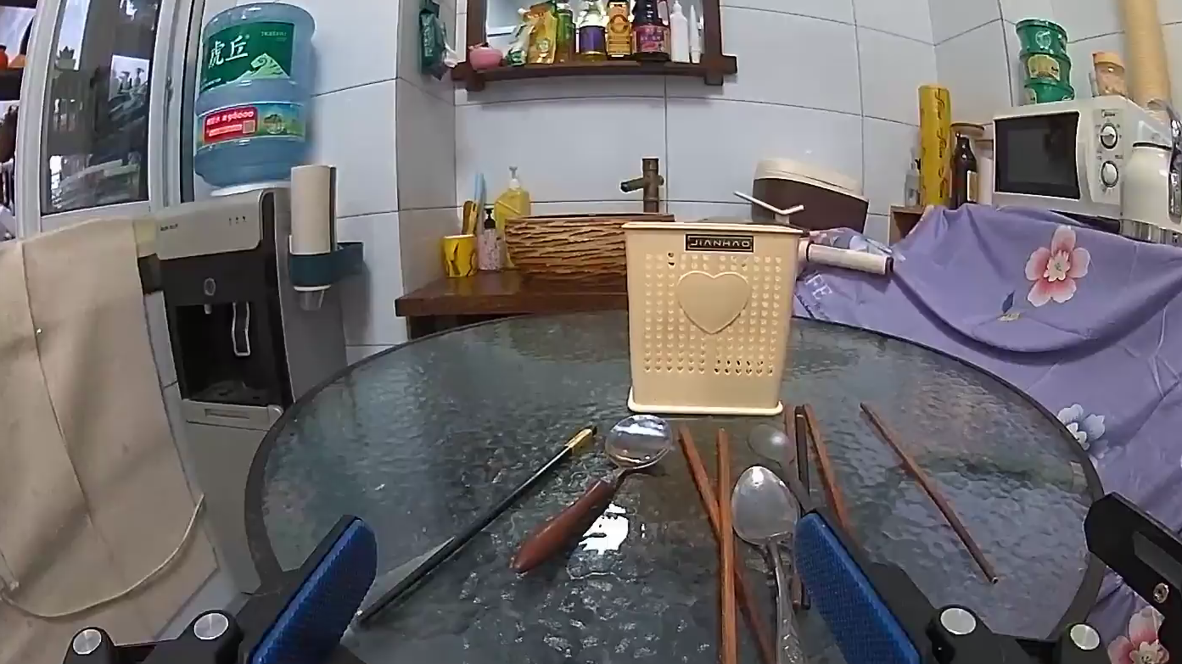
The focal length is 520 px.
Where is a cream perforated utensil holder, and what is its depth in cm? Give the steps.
Location: (706, 323)
Endpoints: (629, 318), (791, 318)
Span in pixels = 791 - 629 = 162 px
True span ~ 13.1 cm
Depth = focal length * true span / span in pixels = 520 * 13.1 / 162 = 42.0 cm
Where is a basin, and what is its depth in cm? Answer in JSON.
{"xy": [564, 245], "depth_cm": 100.9}
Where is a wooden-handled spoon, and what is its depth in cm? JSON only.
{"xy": [590, 499], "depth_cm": 29.0}
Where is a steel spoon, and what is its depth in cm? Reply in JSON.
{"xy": [768, 542], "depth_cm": 25.6}
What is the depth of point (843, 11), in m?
1.15
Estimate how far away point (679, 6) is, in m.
1.16
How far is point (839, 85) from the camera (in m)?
1.23
